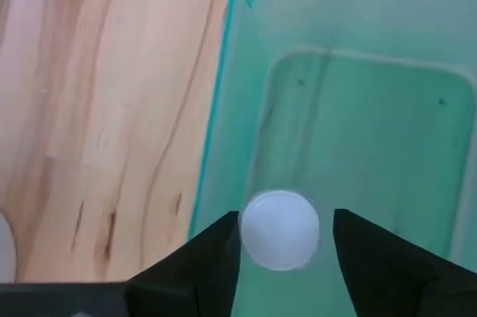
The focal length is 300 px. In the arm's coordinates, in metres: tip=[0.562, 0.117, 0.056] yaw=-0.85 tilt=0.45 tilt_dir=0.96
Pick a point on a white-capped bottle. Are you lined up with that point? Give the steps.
White-capped bottle: pixel (279, 229)
Where the gripper would land: (285, 223)
Offset right in the picture ≈ -0.001 m
Offset up in the picture ≈ 0.000 m
Picture right, in the arm's axes = (cos(yaw), sin(yaw)) = (cos(-0.85), sin(-0.85)) = (0.660, -0.751)
Picture up, in the arm's axes = (-sin(yaw), cos(yaw)) = (0.751, 0.660)
Move = offset right × picture right + offset up × picture up = -0.001 × (0.660, -0.751) + 0.000 × (0.751, 0.660) = (-0.001, 0.001) m
Goal = tip + move = (0.562, 0.117) + (-0.001, 0.001) = (0.561, 0.118) m
Distance to move = √((-0.001)² + 0.001²) = 0.001 m
Lined up (within 0.02 m)? 0.001 < 0.02, so yes
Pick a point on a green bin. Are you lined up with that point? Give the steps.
Green bin: pixel (377, 121)
Where the gripper would land: (285, 223)
Offset right in the picture ≈ 0.048 m
Offset up in the picture ≈ 0.050 m
Picture right, in the arm's axes = (cos(yaw), sin(yaw)) = (cos(-0.85), sin(-0.85)) = (0.660, -0.751)
Picture up, in the arm's axes = (-sin(yaw), cos(yaw)) = (0.751, 0.660)
Move = offset right × picture right + offset up × picture up = 0.048 × (0.660, -0.751) + 0.050 × (0.751, 0.660) = (0.069, -0.003) m
Goal = tip + move = (0.562, 0.117) + (0.069, -0.003) = (0.631, 0.114) m
Distance to move = √(0.069² + (-0.003)²) = 0.069 m
Lined up (within 0.02 m)? 0.069 ≥ 0.02, so no
